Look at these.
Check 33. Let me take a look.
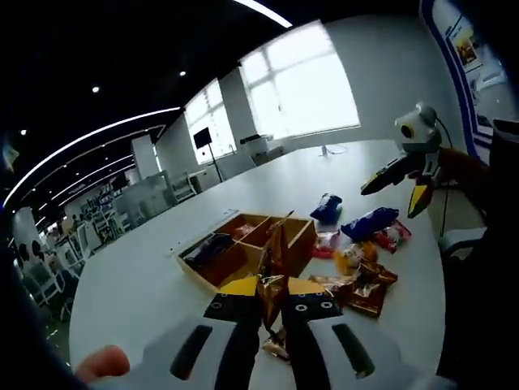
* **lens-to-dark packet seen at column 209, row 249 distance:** 26.2 cm.
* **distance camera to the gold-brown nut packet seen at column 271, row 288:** 8.8 cm.
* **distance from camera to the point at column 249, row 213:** 41.0 cm.
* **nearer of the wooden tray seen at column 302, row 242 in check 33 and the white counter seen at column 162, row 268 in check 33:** The wooden tray.
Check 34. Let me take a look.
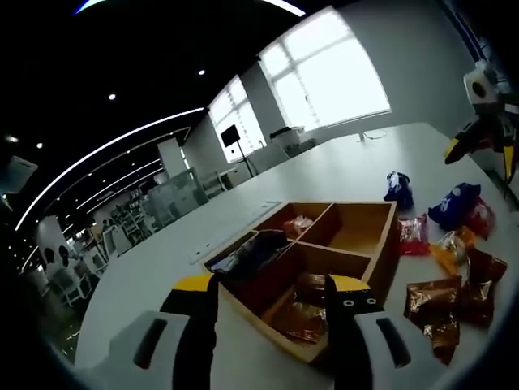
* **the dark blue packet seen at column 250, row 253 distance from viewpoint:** 16.9 cm.
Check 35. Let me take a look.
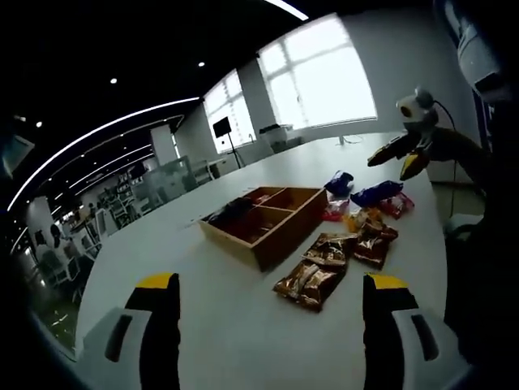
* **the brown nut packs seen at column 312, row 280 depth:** 17.0 cm.
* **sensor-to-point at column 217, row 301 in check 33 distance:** 7.6 cm.
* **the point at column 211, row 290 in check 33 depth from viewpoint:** 20.4 cm.
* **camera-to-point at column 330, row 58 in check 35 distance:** 170.7 cm.
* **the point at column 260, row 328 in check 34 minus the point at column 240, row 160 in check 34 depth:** -386.0 cm.
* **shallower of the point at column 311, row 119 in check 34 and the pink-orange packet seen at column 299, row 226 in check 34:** The pink-orange packet seen at column 299, row 226 in check 34.
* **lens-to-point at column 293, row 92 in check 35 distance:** 237.4 cm.
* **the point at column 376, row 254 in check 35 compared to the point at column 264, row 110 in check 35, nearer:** The point at column 376, row 254 in check 35.
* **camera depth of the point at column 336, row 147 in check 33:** 149.6 cm.
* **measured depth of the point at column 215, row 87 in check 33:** 295.2 cm.
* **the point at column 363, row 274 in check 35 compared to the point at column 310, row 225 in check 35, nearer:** The point at column 363, row 274 in check 35.
